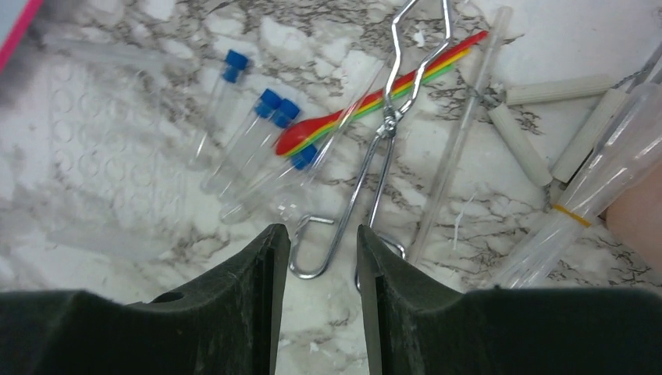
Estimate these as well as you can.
Q1. the depth at pixel [229, 299]? Answer in a sentence.
A1. Pixel [229, 299] sits 72mm from the camera.

Q2. How far away does pixel [357, 105] sit from the point where this was shot? Answer in a sentence.
A2. Seen from the camera, pixel [357, 105] lies at a depth of 209mm.

Q3. the depth at pixel [183, 183]? Answer in a sentence.
A3. Along the camera's viewing axis, pixel [183, 183] is 242mm out.

Q4. Depth of pixel [37, 278] minus depth of pixel [91, 68]? Answer in a sentence.
A4. The depth of pixel [37, 278] exceeds that of pixel [91, 68] by 40mm.

Q5. How far is pixel [588, 105] located from pixel [37, 278]? Answer in a sentence.
A5. The direct distance between pixel [588, 105] and pixel [37, 278] works out to 422mm.

